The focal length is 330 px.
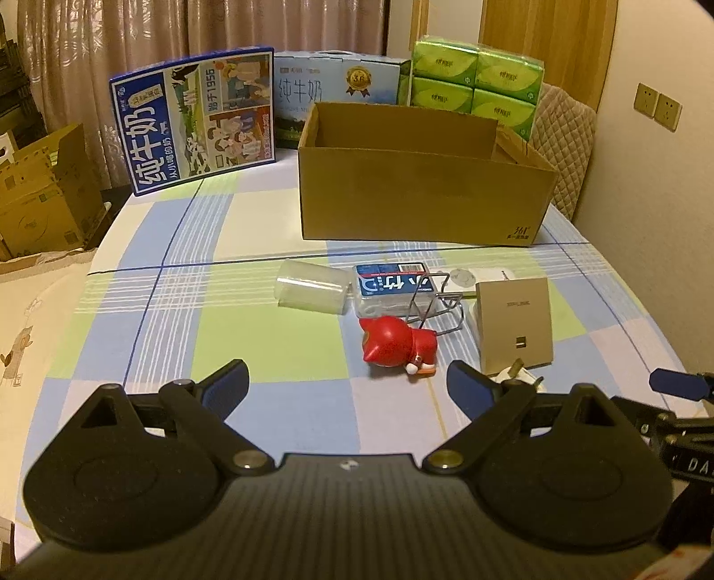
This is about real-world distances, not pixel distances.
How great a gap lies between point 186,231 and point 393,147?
1.197ft

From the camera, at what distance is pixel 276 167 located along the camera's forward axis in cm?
57.8

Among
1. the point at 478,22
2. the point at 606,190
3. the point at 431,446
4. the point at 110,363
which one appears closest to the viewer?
the point at 431,446

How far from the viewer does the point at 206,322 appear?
1.051ft

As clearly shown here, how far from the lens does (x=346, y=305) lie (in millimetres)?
348

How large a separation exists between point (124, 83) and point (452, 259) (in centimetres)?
55.3

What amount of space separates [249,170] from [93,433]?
580 mm

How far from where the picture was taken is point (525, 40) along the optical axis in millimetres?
585

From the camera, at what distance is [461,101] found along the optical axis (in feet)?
1.86

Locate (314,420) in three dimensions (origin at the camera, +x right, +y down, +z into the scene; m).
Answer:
(-0.028, 0.112, 0.252)

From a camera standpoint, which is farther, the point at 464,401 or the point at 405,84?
the point at 405,84

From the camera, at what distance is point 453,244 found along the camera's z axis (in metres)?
0.43

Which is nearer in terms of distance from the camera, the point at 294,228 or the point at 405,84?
the point at 294,228

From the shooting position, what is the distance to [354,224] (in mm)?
409

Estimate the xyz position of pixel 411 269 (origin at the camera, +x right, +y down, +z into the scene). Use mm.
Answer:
(66, -15, 349)

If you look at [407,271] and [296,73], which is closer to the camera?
[407,271]

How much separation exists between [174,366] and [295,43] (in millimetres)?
1419

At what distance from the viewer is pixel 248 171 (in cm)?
56.4

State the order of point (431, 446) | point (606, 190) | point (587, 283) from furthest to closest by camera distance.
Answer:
point (606, 190), point (587, 283), point (431, 446)

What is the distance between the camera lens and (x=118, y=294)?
337mm

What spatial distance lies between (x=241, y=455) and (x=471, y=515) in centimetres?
4.7

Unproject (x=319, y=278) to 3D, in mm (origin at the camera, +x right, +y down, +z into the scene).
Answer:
(-30, -5, 336)

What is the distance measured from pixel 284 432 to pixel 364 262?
0.22 m
